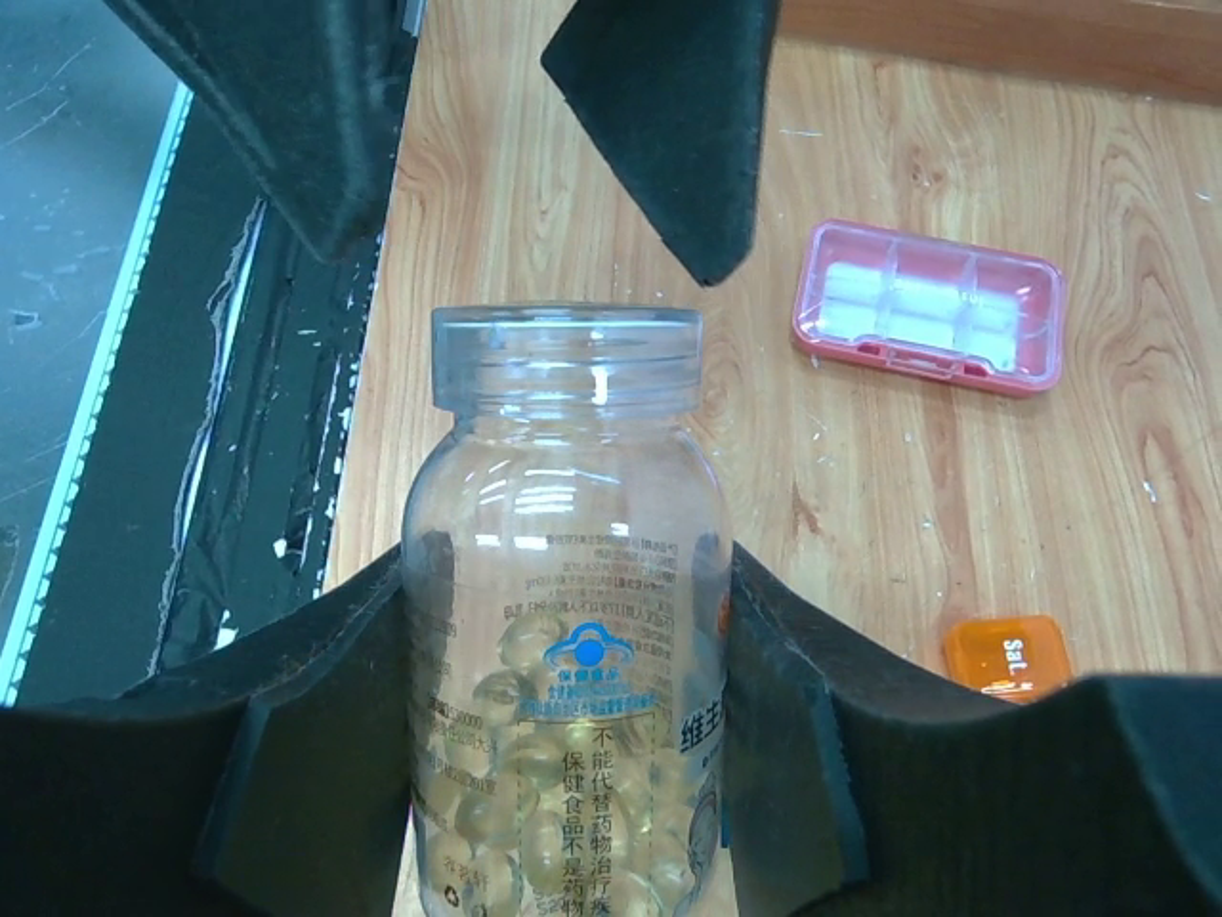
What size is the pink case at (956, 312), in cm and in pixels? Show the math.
Physical size ≈ 11.4 cm
Endpoints: (802, 281), (1060, 334)
Apparent size = √((1060 − 802)² + (334 − 281)²) = 263 px
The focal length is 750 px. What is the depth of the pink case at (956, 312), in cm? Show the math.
Depth = focal length × physical size / apparent size = 750 × 11.4 / 263 = 32.5 cm
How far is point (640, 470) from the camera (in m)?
0.10
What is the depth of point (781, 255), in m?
0.36
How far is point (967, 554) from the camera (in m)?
0.31
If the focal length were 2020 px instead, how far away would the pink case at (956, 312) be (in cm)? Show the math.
Depth = focal length × physical size / apparent size = 2020 × 11.4 / 263 = 87.6 cm
